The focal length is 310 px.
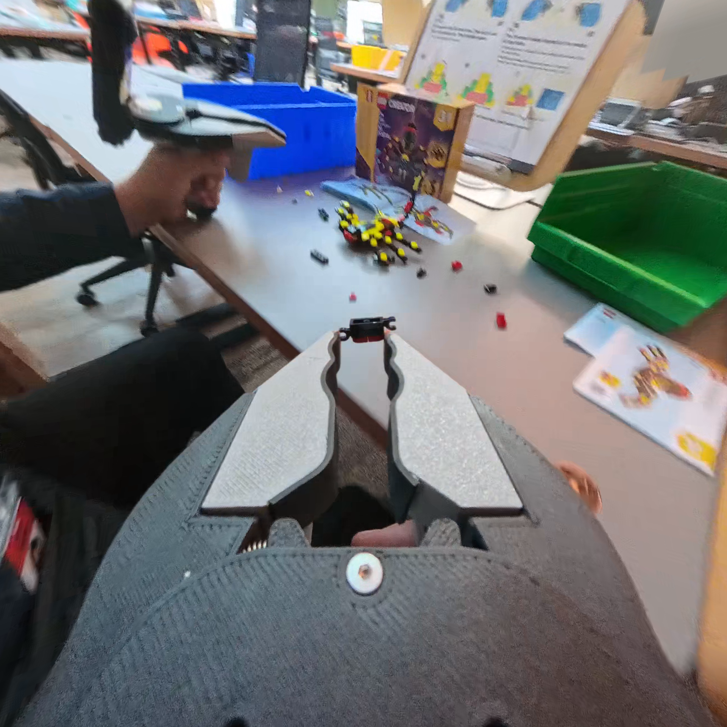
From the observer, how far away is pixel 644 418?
0.842 feet

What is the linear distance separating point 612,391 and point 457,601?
1.019ft

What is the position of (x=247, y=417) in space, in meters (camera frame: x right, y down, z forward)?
(-0.033, 0.015, 0.086)

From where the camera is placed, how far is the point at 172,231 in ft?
1.316

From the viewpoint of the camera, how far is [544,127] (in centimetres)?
45.6

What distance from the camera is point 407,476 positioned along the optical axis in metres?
0.070

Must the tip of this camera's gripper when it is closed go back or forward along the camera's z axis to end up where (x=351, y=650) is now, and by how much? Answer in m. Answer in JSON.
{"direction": "back", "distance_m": 0.111}

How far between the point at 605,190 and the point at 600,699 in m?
0.590

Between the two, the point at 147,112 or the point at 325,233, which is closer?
the point at 147,112

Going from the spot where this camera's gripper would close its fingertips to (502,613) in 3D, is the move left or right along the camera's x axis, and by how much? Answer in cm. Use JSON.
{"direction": "right", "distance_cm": 2.1}

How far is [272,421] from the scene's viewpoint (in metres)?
0.084

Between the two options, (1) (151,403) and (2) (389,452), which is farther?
(1) (151,403)

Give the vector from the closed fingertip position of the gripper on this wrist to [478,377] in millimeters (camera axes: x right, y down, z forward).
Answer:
(104, 27, 122)

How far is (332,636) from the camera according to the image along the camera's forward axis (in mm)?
43

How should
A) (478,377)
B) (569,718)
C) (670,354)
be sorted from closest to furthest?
1. (569,718)
2. (478,377)
3. (670,354)

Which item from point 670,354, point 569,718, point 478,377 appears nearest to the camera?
point 569,718

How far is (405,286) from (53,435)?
1.418ft

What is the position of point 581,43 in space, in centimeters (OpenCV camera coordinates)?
(30.2, -44.2, 42.1)

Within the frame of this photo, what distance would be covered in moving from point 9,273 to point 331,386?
481 millimetres

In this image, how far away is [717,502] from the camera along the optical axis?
0.213 metres

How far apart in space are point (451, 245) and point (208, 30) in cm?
423.1

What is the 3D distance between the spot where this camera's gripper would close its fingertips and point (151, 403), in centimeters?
41.2

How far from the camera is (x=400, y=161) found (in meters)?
0.527

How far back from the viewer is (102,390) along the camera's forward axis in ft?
1.286

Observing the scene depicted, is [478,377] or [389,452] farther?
[478,377]

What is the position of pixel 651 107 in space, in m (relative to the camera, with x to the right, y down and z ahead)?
(1.262, -1.122, 1.336)
